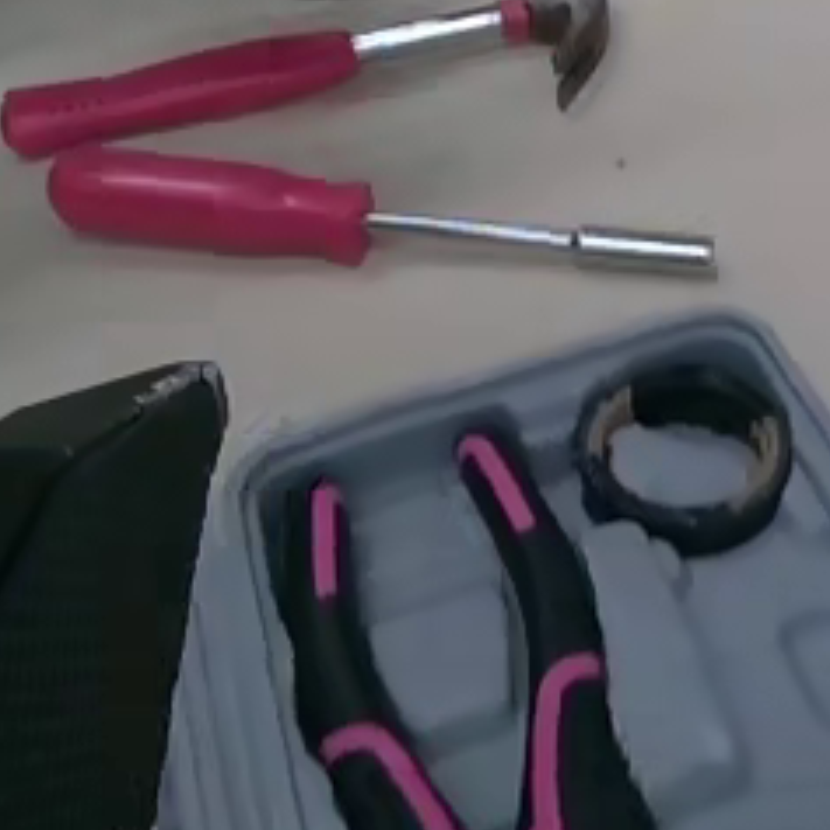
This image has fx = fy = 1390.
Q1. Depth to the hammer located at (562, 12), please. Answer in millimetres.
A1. 402

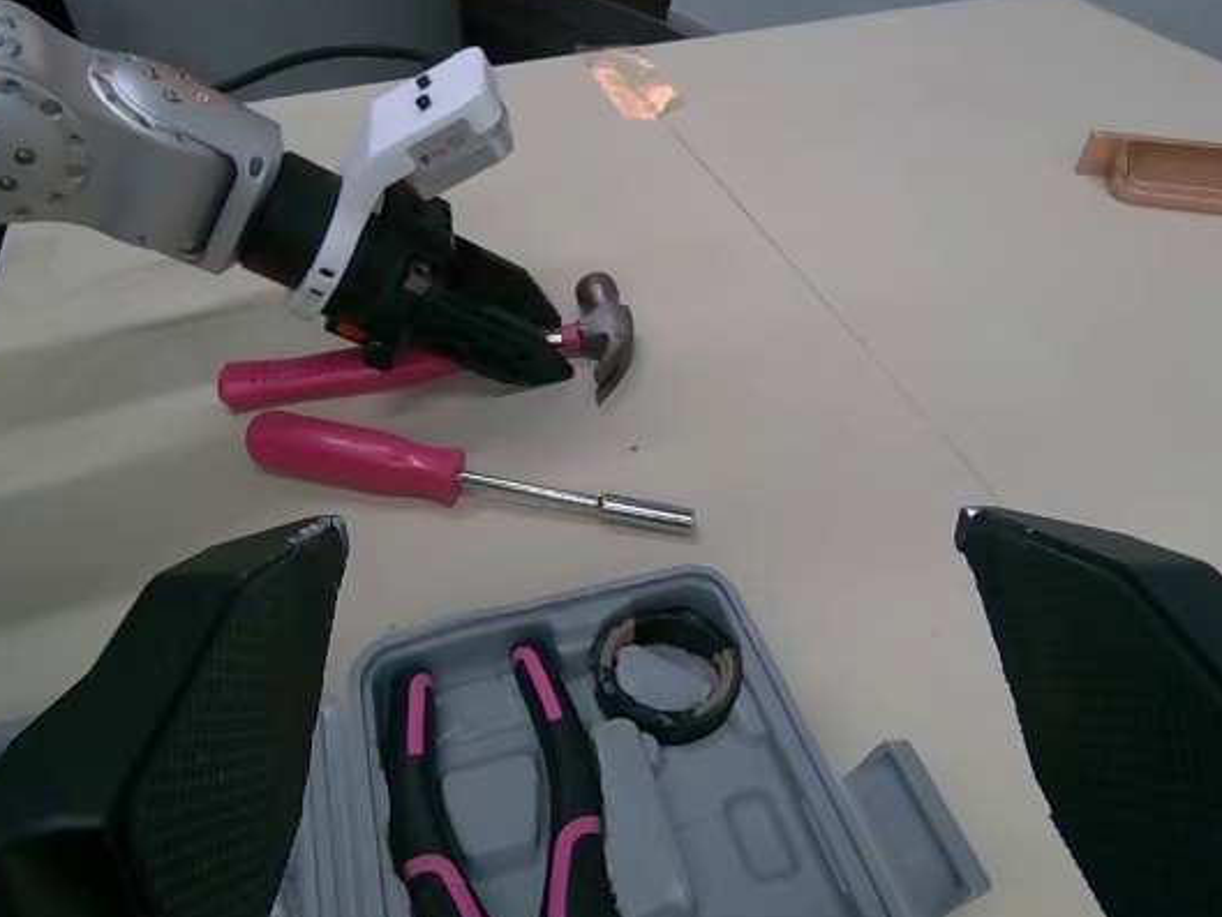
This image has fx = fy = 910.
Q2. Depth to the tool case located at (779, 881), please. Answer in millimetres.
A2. 224

